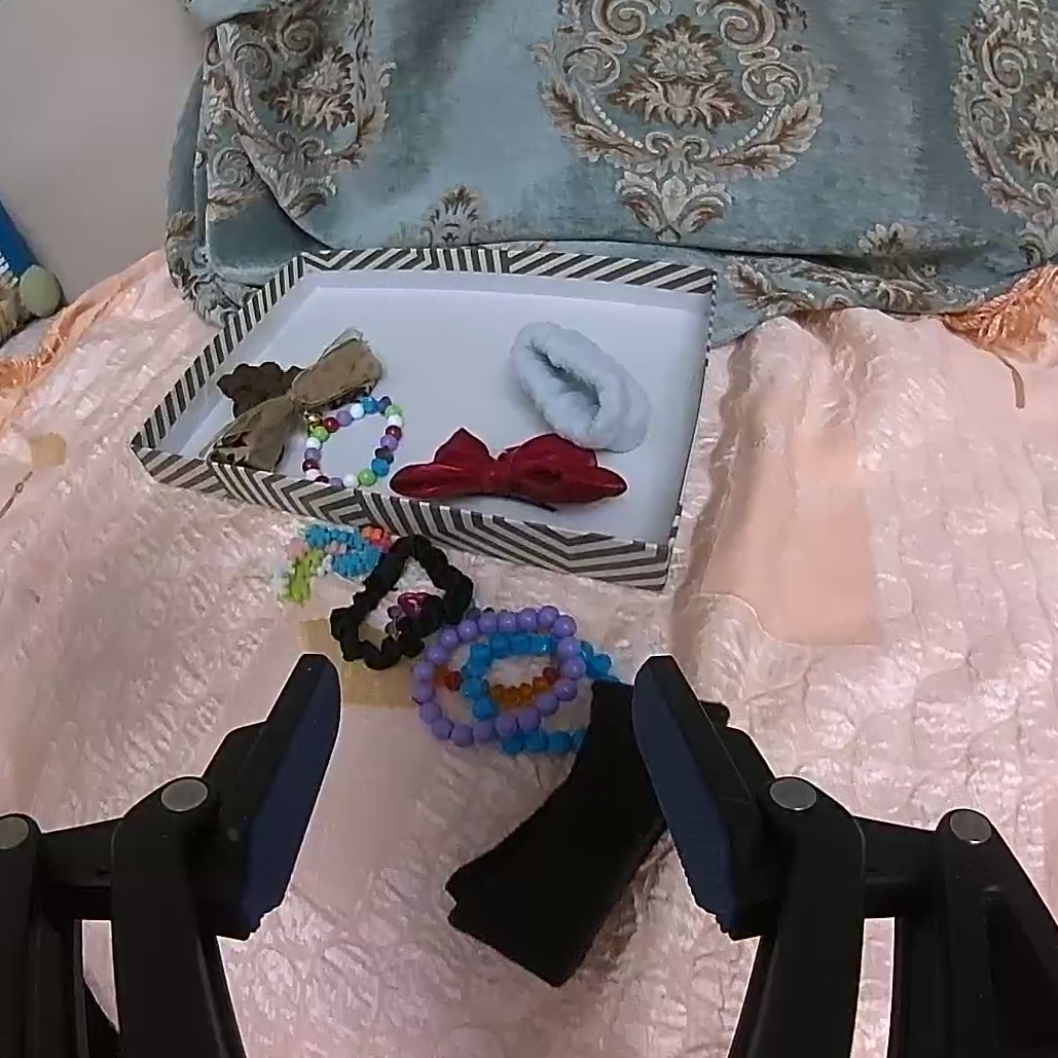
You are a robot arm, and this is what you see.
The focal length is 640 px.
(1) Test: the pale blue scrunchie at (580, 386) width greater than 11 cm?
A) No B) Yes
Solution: A
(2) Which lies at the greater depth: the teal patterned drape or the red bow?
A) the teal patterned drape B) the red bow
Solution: A
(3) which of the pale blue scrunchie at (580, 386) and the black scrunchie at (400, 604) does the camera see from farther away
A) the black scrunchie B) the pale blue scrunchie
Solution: B
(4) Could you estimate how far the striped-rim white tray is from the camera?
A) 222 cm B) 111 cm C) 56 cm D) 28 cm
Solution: D
